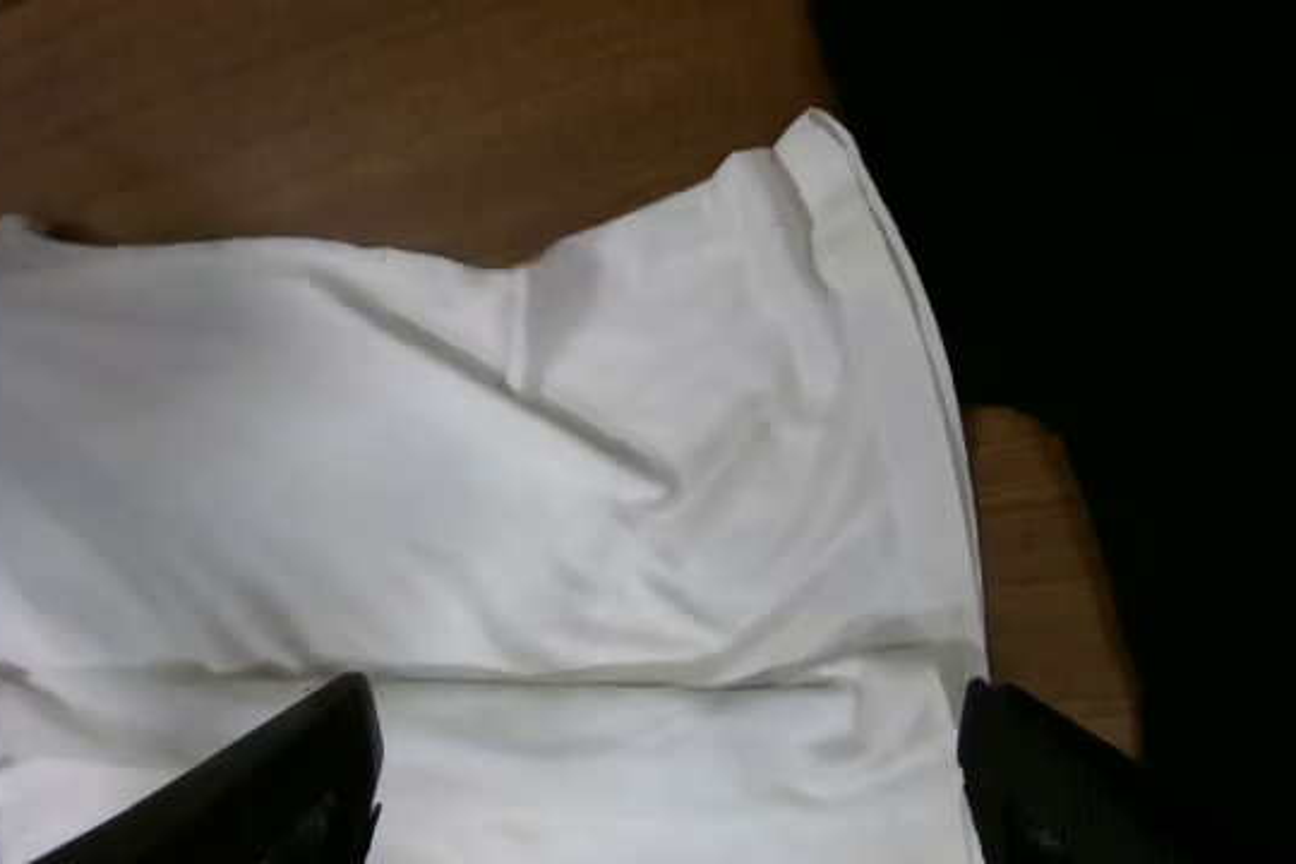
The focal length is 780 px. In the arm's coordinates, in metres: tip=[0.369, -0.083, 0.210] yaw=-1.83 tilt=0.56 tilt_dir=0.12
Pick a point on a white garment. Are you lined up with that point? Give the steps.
White garment: pixel (558, 481)
Going straight down, the gripper lands at: (813, 565)
Gap right in the image ≈ -0.110 m
Gap up in the image ≈ 0.033 m
Image right, in the arm's axes = (cos(yaw), sin(yaw)) = (cos(-1.83), sin(-1.83)) = (-0.256, -0.967)
Image up, in the arm's axes = (-sin(yaw), cos(yaw)) = (0.967, -0.256)
Move = gap right * image right + gap up * image up = -0.110 * (-0.256, -0.967) + 0.033 * (0.967, -0.256) = (0.060, 0.098) m
New position = tip + move = (0.369, -0.083) + (0.060, 0.098) = (0.429, 0.015) m
Distance to move = sqrt(0.060^2 + 0.098^2) = 0.115 m
Lined up (within 0.02 m)? 0.115 >= 0.02, so no
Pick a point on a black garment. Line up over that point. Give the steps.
Black garment: pixel (1165, 178)
Going straight down, the gripper lands at: (813, 565)
Gap right in the image ≈ 0.128 m
Gap up in the image ≈ 0.144 m
Image right, in the arm's axes = (cos(yaw), sin(yaw)) = (cos(-1.83), sin(-1.83)) = (-0.256, -0.967)
Image up, in the arm's axes = (-sin(yaw), cos(yaw)) = (0.967, -0.256)
Move = gap right * image right + gap up * image up = 0.128 * (-0.256, -0.967) + 0.144 * (0.967, -0.256) = (0.106, -0.161) m
New position = tip + move = (0.369, -0.083) + (0.106, -0.161) = (0.475, -0.244) m
Distance to move = sqrt(0.106^2 + (-0.161)^2) = 0.193 m
Lined up before moving (within 0.02 m)? 0.193 >= 0.02, so no
